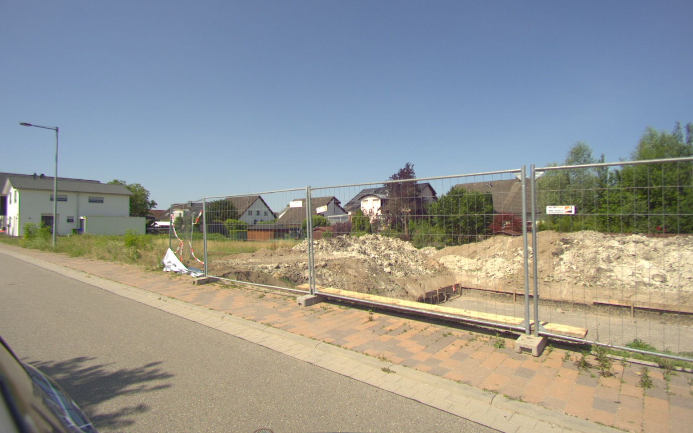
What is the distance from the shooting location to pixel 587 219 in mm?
28607

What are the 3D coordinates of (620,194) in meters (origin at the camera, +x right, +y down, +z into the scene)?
(20.57, -1.50, 26.51)

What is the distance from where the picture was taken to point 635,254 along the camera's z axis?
63.8ft

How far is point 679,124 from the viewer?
26.4 meters

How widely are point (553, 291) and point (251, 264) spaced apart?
16.1m

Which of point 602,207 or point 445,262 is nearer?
point 445,262

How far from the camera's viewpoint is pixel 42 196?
43.9 metres

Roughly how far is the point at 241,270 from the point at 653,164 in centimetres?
2999

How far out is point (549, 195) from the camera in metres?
29.3

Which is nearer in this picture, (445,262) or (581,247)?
(581,247)

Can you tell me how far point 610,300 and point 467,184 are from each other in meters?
43.6

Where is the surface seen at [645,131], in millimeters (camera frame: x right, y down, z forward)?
(27064, -7209, 31972)

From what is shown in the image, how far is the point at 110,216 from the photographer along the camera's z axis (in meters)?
49.5

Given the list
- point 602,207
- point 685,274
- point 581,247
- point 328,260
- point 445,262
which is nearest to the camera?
point 328,260

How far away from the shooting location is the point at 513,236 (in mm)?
31847

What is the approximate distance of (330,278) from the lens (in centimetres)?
1412

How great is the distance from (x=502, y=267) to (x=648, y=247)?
7.54 metres

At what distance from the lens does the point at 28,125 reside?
60.5 feet

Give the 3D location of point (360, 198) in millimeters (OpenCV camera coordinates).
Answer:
(3492, -2974, 67039)

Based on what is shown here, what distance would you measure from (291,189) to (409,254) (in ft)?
61.9

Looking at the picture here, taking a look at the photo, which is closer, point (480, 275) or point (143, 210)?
point (480, 275)

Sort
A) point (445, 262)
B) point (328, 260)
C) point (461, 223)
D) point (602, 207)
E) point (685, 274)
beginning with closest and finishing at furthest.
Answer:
1. point (328, 260)
2. point (685, 274)
3. point (445, 262)
4. point (602, 207)
5. point (461, 223)

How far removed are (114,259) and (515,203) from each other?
4806 cm
